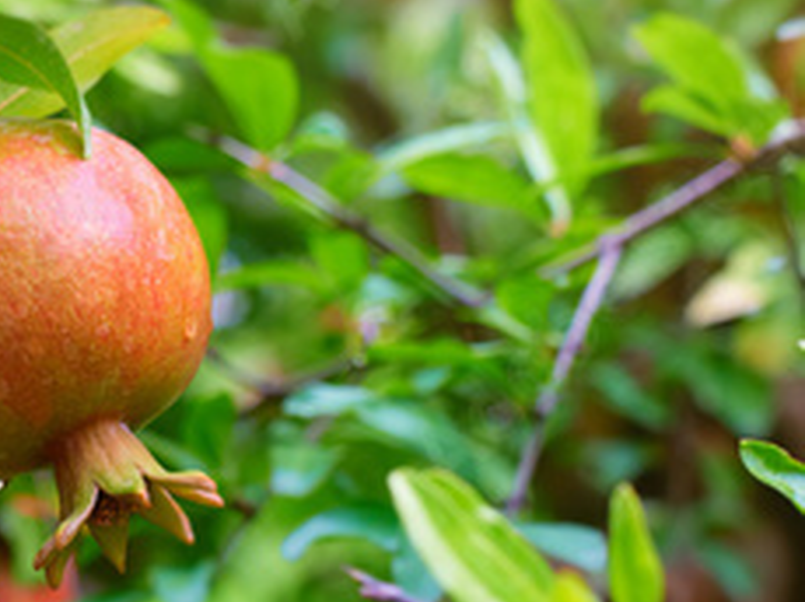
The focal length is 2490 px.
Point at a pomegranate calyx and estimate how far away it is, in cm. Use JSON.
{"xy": [117, 495], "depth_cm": 52.0}
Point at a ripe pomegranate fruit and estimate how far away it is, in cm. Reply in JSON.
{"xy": [29, 316], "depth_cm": 50.9}
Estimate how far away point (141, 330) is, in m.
0.520
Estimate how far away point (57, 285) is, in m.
0.510
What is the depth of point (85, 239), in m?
0.515
